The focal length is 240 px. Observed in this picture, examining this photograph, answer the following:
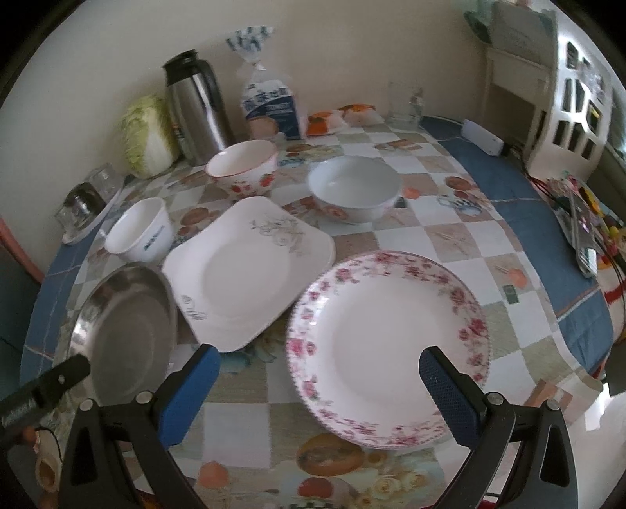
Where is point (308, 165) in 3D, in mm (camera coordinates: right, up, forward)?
(-15, 198, 397)

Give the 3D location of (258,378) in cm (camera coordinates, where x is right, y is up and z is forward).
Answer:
(-5.5, -9.6, 20.5)

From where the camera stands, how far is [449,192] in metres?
0.33

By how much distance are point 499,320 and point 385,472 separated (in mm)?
194

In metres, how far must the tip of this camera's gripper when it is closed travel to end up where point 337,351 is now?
0.09

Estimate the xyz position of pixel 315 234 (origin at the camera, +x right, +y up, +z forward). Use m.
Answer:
(-0.002, 0.045, 0.261)

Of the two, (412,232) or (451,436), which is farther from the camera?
(412,232)

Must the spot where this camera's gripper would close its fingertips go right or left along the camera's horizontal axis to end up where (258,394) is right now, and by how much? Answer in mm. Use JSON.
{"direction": "left", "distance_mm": 55}

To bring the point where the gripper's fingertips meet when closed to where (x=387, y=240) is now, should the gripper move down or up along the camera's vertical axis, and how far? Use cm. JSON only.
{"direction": "up", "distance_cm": 8.0}

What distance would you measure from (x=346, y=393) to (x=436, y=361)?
0.12m

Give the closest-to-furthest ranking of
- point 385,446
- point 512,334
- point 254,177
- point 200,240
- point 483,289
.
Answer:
1. point 385,446
2. point 512,334
3. point 483,289
4. point 200,240
5. point 254,177

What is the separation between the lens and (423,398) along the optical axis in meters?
0.17

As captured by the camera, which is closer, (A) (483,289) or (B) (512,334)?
(B) (512,334)

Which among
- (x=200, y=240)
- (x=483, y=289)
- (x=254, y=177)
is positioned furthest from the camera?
(x=254, y=177)

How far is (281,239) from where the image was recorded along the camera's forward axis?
286 millimetres

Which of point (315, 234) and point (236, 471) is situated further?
point (315, 234)

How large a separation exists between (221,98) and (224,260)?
0.34m

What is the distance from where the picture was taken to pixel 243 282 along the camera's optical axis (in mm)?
263

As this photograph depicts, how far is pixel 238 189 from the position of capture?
1.051 ft

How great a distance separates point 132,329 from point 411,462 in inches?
13.69

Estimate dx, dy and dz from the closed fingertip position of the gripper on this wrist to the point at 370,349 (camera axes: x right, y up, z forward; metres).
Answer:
(0.047, -0.030, 0.078)

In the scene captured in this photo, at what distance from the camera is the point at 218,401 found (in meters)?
0.19

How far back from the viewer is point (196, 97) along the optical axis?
0.35 metres

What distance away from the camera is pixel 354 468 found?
143mm

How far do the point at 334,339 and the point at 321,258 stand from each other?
0.268ft

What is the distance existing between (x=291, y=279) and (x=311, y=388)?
0.11m

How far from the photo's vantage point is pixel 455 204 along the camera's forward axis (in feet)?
1.01
